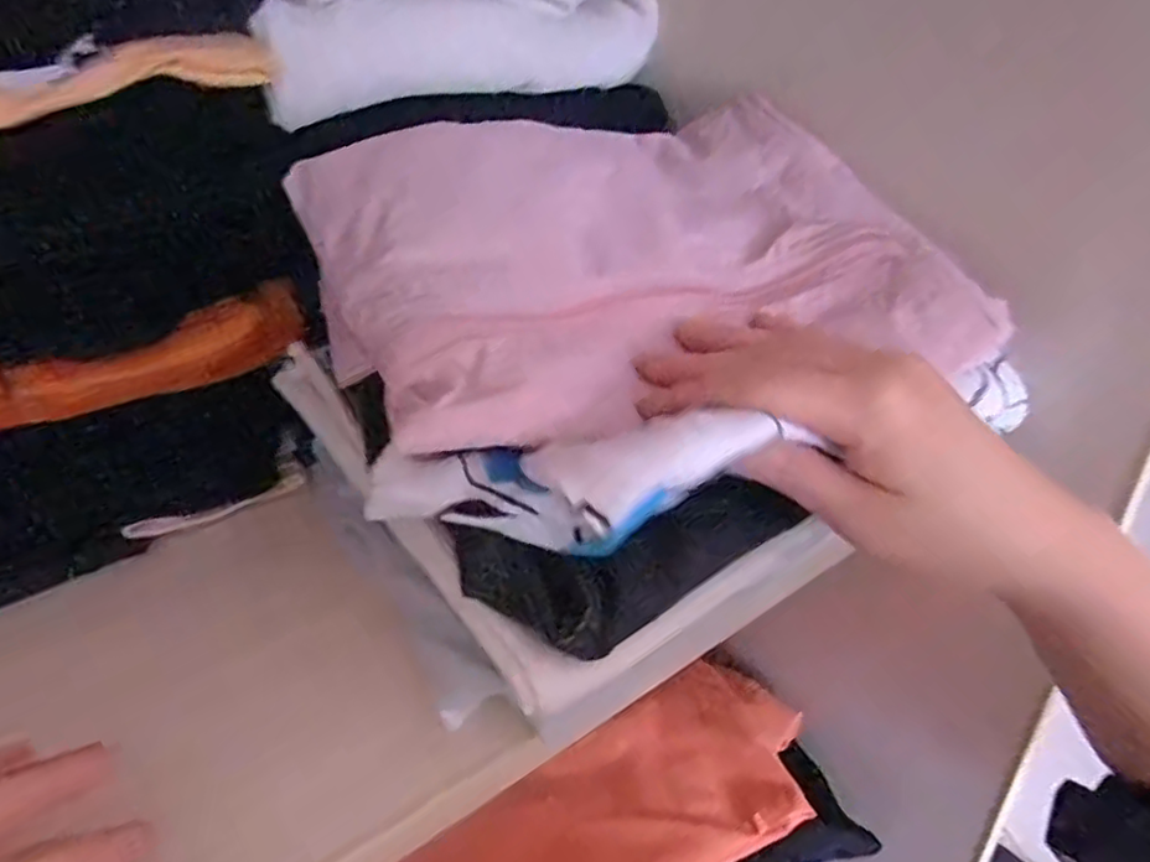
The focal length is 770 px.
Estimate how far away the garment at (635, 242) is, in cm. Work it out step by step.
Endpoints: (334, 369), (959, 269)
Actual size ~ 30.6 cm
Size in pixels = sqrt((959 - 334)**2 + (369 - 269)**2) = 633 px
Distance = focal length * actual size / size in pixels = 770 * 30.6 / 633 = 37.2 cm
